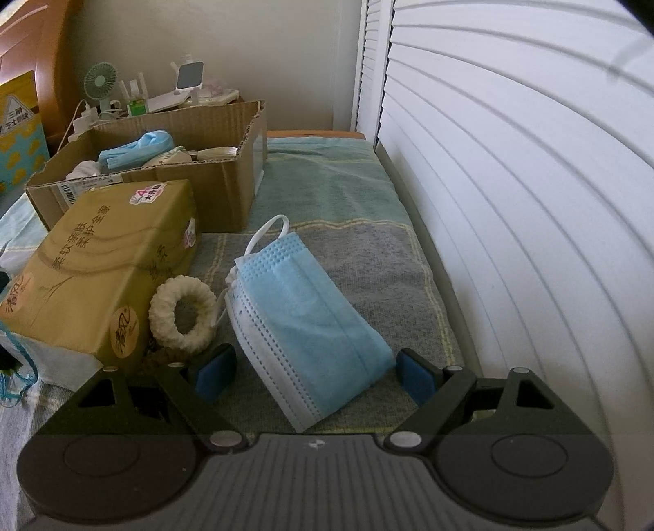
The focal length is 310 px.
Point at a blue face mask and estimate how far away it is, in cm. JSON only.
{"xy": [307, 327], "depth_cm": 13.1}
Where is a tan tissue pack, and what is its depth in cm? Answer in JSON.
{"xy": [103, 262], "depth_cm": 12.3}
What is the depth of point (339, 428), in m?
0.131
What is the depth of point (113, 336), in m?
0.105
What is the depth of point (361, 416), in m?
0.136
